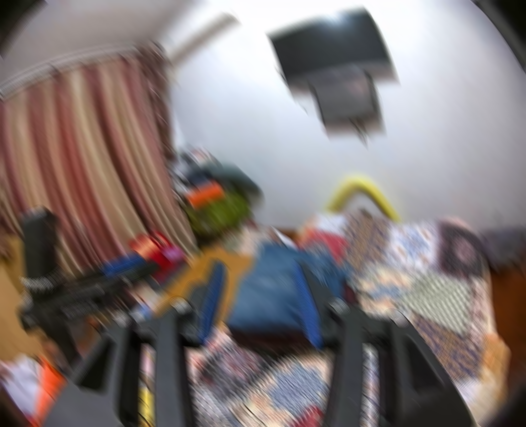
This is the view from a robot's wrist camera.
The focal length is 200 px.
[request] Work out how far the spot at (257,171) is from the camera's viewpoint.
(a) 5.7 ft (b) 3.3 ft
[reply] a
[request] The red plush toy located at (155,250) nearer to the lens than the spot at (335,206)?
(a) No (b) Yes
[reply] b
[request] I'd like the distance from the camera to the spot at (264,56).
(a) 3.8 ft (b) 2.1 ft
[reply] a
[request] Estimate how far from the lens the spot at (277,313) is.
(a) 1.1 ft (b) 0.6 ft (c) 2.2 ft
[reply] a
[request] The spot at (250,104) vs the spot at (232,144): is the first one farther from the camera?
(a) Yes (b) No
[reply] b
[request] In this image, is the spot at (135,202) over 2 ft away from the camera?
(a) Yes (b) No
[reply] a
